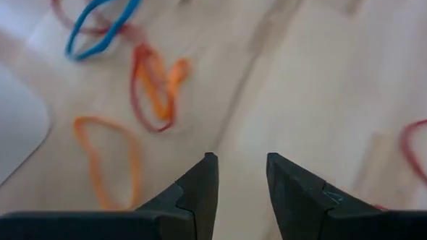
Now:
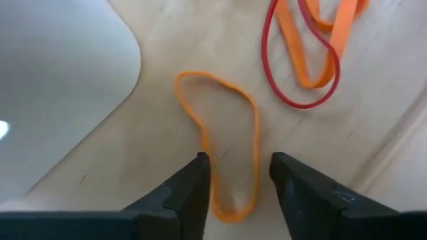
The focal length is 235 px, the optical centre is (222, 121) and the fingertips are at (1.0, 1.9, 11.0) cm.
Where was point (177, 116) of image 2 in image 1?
[78, 152]
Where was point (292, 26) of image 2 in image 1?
[150, 82]
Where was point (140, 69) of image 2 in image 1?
[50, 124]
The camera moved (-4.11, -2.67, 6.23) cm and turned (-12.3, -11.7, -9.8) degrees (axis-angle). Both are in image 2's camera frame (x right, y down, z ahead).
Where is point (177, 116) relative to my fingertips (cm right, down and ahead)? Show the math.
Match in image 1: (78, 152)
Lens distortion: small
With the camera's turn undone = (78, 152) rotated by (12.3, 11.7, 9.8) degrees = (138, 82)
Disparity in x = 138 - 177 = -39 px
Pixels from centre = 138 - 222 = -84 px
Depth = (focal length * move right - pixels from centre * move ahead) / disparity = (235 * (-4.11) - (-84) * 6.23) / (-39) = (-965.85 - (-523.32)) / (-39) = -442.53 / (-39) = 11.3 cm
Right of the camera = (x - centre x) * depth / focal length = (177 - 222) * 11.3 / 235 = -2.2 cm
Down from the camera = (y - centre y) * depth / focal length = (116 - 121) * 11.3 / 235 = -0.2 cm
From the fingertips = (right, down, depth) - fingertips = (-2.2, -0.2, 11.3) - (1.0, 1.9, 11.0) = (-3.2, -2.1, 0.3) cm
Between the fingers? no
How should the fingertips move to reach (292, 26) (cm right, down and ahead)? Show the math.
Match in image 1: (150, 82)
Lens distortion: small
With the camera's turn undone = (150, 82) rotated by (12.3, 11.7, 9.8) degrees = (209, 22)
Disparity in x = 209 - 292 = -83 px
Pixels from centre = 209 - 222 = -13 px
Depth = (focal length * move right - pixels from centre * move ahead) / disparity = (235 * (-4.11) - (-13) * 6.23) / (-83) = (-965.85 - (-80.99)) / (-83) = -884.86 / (-83) = 10.7 cm
Right of the camera = (x - centre x) * depth / focal length = (292 - 222) * 10.7 / 235 = 3.2 cm
Down from the camera = (y - centre y) * depth / focal length = (26 - 121) * 10.7 / 235 = -4.3 cm
From the fingertips = (right, down, depth) - fingertips = (3.2, -4.3, 10.7) - (1.0, 1.9, 11.0) = (2.2, -6.2, -0.3) cm
Between the fingers? no
